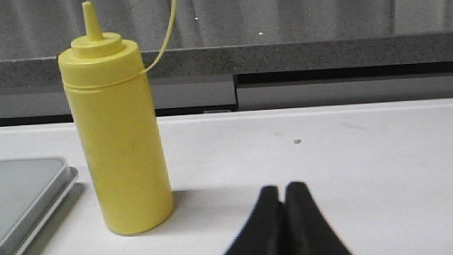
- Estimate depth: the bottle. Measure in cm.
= 33.5
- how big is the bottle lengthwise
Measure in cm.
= 19.9
